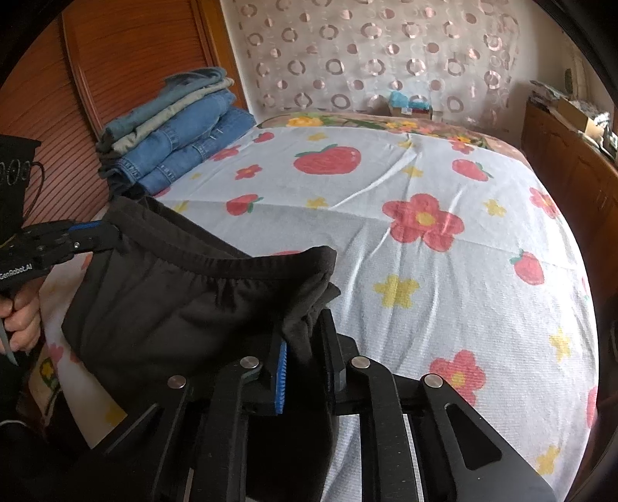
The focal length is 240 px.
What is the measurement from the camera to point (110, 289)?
0.421 ft

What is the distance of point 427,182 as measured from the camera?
202mm

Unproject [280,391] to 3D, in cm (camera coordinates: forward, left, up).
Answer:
(6.9, 0.7, -4.4)

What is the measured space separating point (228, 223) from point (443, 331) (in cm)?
18.7

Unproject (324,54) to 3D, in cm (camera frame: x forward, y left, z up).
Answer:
(136.2, -17.0, 157.7)

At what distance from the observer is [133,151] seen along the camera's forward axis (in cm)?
23.0

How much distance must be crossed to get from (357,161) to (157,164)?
0.841 ft

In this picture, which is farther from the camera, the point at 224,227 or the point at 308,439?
the point at 224,227

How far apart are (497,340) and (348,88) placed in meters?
2.022

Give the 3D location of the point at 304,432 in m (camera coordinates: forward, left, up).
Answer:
(0.085, -0.001, -0.078)

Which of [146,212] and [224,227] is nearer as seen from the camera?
[146,212]

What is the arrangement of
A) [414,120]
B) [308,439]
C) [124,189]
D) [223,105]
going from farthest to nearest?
[414,120], [223,105], [124,189], [308,439]

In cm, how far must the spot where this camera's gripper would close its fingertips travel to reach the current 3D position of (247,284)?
3.8

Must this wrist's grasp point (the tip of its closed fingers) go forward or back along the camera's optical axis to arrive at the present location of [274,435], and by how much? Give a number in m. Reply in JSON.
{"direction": "back", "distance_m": 0.044}

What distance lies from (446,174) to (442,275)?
0.139m

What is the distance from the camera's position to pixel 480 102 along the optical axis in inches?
44.28

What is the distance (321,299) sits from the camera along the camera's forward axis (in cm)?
12.0

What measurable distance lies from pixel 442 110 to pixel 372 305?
6.459 ft

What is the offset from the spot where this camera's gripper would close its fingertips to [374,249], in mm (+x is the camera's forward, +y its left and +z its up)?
(29, -48, 41)

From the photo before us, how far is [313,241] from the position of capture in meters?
0.172

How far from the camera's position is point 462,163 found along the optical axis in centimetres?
22.1

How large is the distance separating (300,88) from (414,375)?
2170mm

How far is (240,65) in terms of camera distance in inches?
63.33

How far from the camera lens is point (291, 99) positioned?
1778mm

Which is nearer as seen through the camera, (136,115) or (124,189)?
(136,115)

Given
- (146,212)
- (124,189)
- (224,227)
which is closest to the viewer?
(146,212)

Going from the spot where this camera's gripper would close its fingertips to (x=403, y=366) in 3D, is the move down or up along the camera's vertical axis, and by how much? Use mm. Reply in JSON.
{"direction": "down", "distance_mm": 19}
